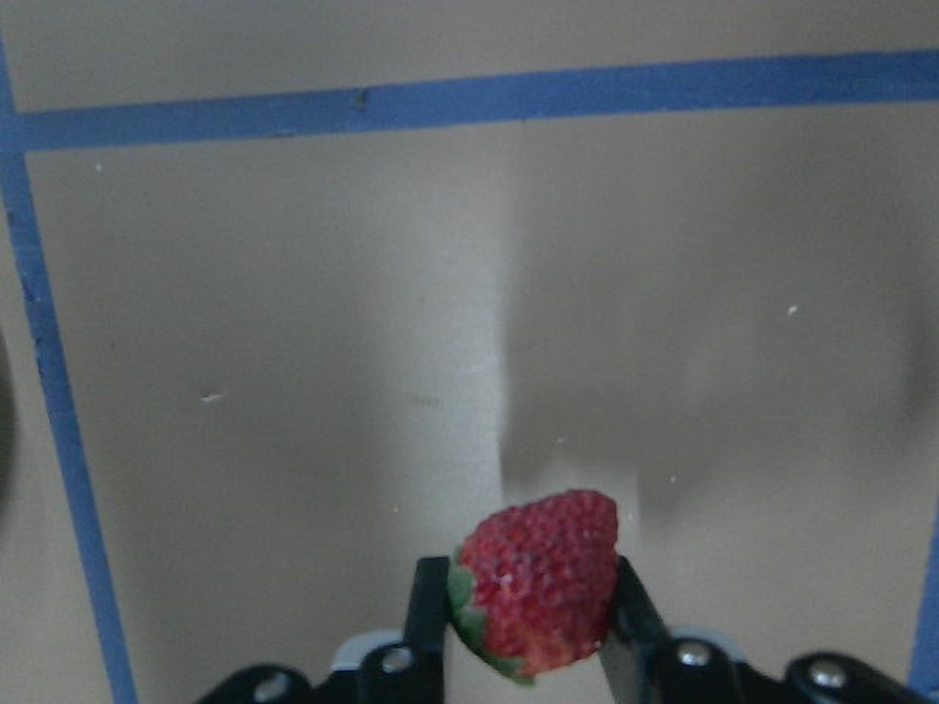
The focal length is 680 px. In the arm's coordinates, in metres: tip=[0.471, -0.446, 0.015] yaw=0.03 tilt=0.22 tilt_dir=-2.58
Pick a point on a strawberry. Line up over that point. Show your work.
Strawberry: at (540, 575)
Spot straight below the gripper: (523, 599)
Offset right in the picture: about 0.007 m
Offset up in the picture: about 0.020 m
Picture right, in the arm's axes = (cos(yaw), sin(yaw)) = (cos(0.03), sin(0.03)) = (1.000, 0.030)
Picture up, in the arm's axes = (-sin(yaw), cos(yaw)) = (-0.030, 1.000)
Move = offset right * picture right + offset up * picture up = 0.007 * (1.000, 0.030) + 0.020 * (-0.030, 1.000) = (0.006, 0.020) m
Target = tip + move = (0.471, -0.446) + (0.006, 0.020) = (0.477, -0.426) m
Distance to move = sqrt(0.006^2 + 0.020^2) = 0.021 m
Lined up before the move (within 0.02 m)? 0.021 >= 0.02, so no
